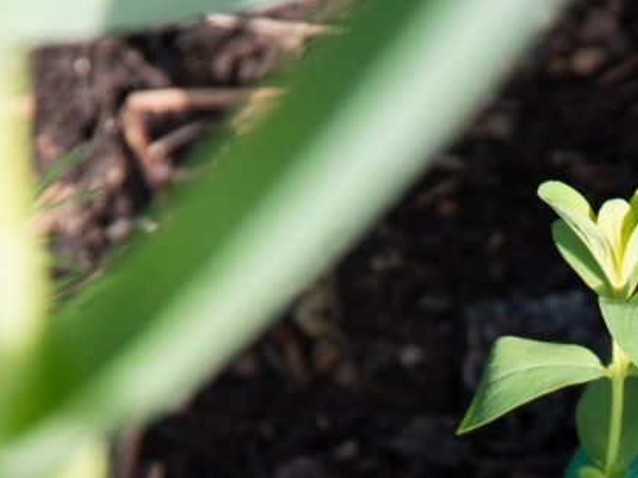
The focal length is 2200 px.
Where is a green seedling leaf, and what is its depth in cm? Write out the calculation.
Position in the image: (527, 377)
Endpoints: (456, 429), (590, 350)
Apparent size = √((590 − 456)² + (429 − 350)²) = 156 px
Real size ≈ 2.4 cm
Distance = focal length × real size ÷ apparent size = 2200 × 2.4 ÷ 156 = 33.8 cm
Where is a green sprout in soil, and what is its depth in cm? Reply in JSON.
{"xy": [627, 377], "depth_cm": 36.6}
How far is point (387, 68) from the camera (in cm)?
19.1
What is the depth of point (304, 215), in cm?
19.5
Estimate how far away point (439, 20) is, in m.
0.189
